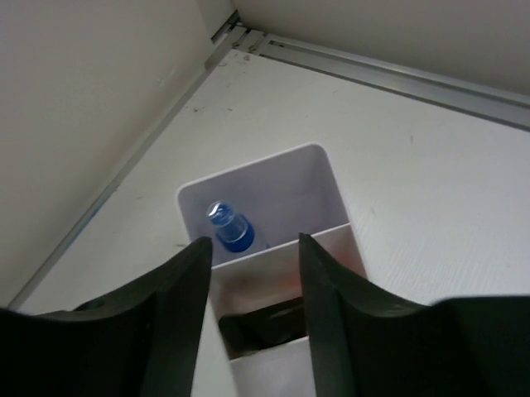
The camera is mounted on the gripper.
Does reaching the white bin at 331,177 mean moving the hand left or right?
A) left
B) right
B

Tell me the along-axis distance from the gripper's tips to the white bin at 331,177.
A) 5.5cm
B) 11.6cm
A

